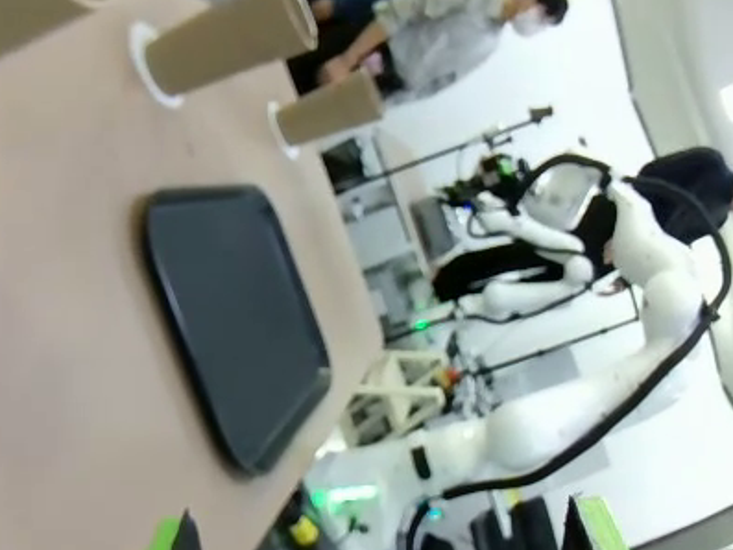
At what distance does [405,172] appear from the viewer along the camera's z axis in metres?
2.53

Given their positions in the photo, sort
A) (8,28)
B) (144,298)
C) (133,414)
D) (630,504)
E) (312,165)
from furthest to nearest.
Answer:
(630,504), (312,165), (144,298), (133,414), (8,28)

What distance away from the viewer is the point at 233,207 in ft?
2.38

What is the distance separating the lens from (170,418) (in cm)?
47.8

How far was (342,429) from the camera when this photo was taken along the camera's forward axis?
2.39 metres

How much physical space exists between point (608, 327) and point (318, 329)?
8.709 feet

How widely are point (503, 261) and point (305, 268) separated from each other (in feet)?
5.43

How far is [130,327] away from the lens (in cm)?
46.5

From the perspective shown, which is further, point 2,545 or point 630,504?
point 630,504

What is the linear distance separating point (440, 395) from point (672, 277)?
1161 mm

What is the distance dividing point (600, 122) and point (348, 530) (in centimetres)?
270.4

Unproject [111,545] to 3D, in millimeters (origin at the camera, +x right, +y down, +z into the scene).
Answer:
(-151, 162, 362)

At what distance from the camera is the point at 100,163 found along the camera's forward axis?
494 millimetres

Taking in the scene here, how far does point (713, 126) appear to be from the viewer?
3.76 m

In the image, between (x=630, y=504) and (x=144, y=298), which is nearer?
(x=144, y=298)

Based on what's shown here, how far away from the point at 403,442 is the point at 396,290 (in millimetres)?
1478

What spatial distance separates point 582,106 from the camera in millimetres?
3177

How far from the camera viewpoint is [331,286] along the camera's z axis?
3.365ft

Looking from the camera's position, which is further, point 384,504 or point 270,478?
point 384,504

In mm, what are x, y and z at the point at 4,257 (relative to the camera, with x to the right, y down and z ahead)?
(-211, -11, 356)

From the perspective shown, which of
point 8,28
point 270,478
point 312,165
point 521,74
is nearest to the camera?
point 8,28

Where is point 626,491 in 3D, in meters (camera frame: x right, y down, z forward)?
(1.484, 1.212, 3.494)

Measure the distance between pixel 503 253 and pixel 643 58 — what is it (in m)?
2.40
